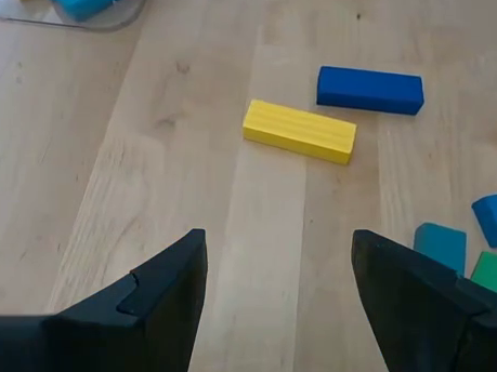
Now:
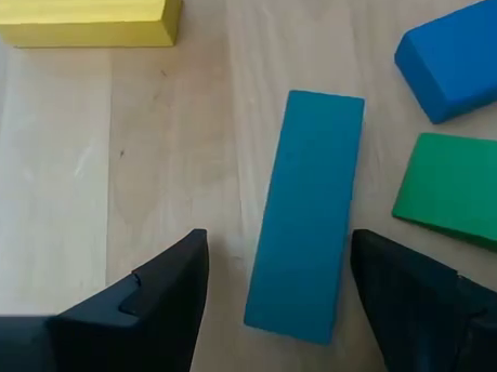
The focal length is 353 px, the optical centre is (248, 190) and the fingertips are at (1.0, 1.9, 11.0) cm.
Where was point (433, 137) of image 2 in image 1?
[490, 255]
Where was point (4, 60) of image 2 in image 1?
[235, 143]
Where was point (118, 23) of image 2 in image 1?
[323, 147]
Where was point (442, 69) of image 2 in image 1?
out of view
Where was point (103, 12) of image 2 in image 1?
[315, 139]
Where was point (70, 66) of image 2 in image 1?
[280, 159]
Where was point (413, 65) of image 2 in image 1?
[484, 213]
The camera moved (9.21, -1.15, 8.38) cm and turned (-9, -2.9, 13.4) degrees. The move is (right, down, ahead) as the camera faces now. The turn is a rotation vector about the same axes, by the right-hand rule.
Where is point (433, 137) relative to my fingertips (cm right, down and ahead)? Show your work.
Same point in image 1: (490, 255)
Lens distortion: small
Without the rotation = (490, 255) rotated by (9, 2.9, -13.4) degrees = (518, 139)
Disparity in x = 518 - 433 = 85 px
Pixels from centre = 518 - 248 = 270 px
Depth = (focal length * move right - pixels from centre * move ahead) / disparity = (353 * 9.21 - 270 * 8.38) / 85 = (3251.13 - 2262.6) / 85 = 988.53 / 85 = 11.6 cm
Right of the camera = (x - centre x) * depth / focal length = (433 - 248) * 11.6 / 353 = 6.1 cm
Down from the camera = (y - centre y) * depth / focal length = (137 - 190) * 11.6 / 353 = -1.7 cm
From the fingertips = (right, down, depth) - fingertips = (6.1, -1.7, 11.6) - (1.0, 1.9, 11.0) = (5.1, -3.6, 0.6) cm
Between the fingers? no
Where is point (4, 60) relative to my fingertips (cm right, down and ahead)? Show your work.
Same point in image 1: (235, 143)
Lens distortion: small
Without the rotation = (235, 143) rotated by (9, 2.9, -13.4) degrees = (235, 88)
Disparity in x = 235 - 4 = 231 px
Pixels from centre = 235 - 248 = -13 px
Depth = (focal length * move right - pixels from centre * move ahead) / disparity = (353 * 9.21 - (-13) * 8.38) / 231 = (3251.13 - (-108.94)) / 231 = 3360.07 / 231 = 14.5 cm
Right of the camera ~ -10.2 cm
Down from the camera ~ -5.4 cm
From the fingertips = (right, down, depth) - fingertips = (-10.2, -5.4, 14.5) - (1.0, 1.9, 11.0) = (-11.2, -7.3, 3.5) cm
Between the fingers? no
